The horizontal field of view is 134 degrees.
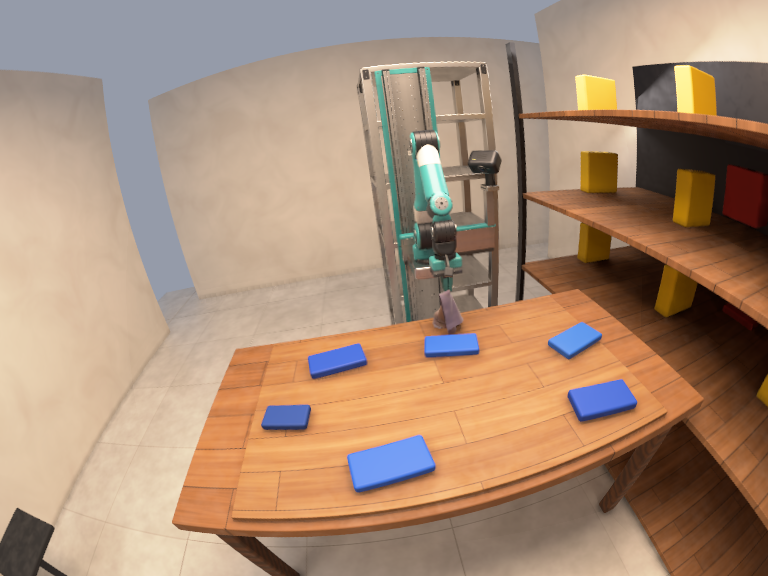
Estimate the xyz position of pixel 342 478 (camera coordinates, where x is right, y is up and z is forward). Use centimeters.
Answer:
(-9.2, -42.1, 63.8)

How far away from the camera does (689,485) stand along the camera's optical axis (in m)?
0.807

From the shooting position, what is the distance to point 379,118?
2.909 m

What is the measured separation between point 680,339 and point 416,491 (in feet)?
4.150

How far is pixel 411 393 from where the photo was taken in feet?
2.826

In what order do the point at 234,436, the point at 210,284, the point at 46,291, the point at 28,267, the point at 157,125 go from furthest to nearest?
the point at 210,284 > the point at 157,125 > the point at 46,291 > the point at 28,267 > the point at 234,436

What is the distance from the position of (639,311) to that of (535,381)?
2.908 feet

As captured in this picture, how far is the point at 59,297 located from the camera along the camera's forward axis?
1.436m

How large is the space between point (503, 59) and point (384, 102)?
2625 millimetres

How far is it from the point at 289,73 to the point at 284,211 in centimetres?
141.8

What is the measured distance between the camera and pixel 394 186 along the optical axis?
1290 millimetres

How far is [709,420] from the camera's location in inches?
24.20

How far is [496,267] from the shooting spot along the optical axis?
1.504 m

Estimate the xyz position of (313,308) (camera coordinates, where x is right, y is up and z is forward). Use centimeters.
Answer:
(-64.0, -18.6, 292.8)

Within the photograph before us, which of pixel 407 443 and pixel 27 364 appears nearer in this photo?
pixel 407 443

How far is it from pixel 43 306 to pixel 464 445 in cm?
244.0

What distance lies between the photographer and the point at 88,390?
1.564 meters

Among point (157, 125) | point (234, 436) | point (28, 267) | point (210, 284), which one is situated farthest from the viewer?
point (210, 284)

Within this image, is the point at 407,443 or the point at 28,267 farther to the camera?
the point at 28,267

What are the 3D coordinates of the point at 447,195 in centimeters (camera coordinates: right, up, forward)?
(19.0, 27.6, 94.1)

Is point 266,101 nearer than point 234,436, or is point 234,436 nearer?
point 234,436

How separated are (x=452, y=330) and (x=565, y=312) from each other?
0.446 metres

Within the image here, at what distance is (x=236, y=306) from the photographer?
10.437ft
